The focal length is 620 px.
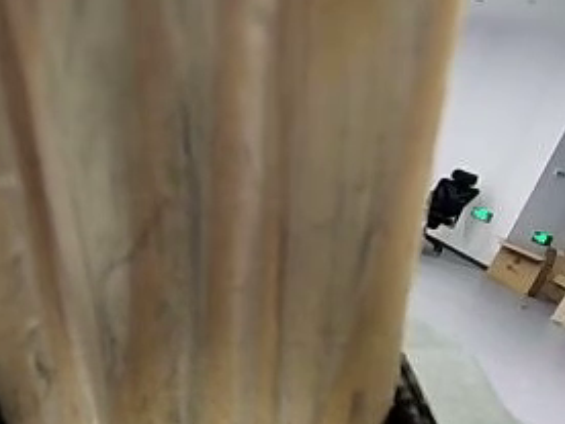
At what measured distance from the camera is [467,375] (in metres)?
0.071

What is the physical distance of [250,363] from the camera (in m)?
0.062

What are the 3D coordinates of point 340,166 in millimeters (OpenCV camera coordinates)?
(5, -4, 58)

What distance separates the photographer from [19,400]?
0.204ft

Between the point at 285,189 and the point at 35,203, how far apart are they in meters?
0.023

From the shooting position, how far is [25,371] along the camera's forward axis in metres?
0.060

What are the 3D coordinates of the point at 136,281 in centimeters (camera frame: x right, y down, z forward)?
(-1.4, 0.7, 5.8)

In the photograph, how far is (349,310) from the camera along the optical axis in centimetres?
6.2

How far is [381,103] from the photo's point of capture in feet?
0.191

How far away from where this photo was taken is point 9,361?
0.197 ft

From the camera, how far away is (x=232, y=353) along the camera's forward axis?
62 mm

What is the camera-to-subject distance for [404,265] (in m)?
0.063

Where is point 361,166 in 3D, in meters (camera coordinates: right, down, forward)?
(0.007, -0.004, 0.059)

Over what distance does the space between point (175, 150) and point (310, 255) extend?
1.6 centimetres
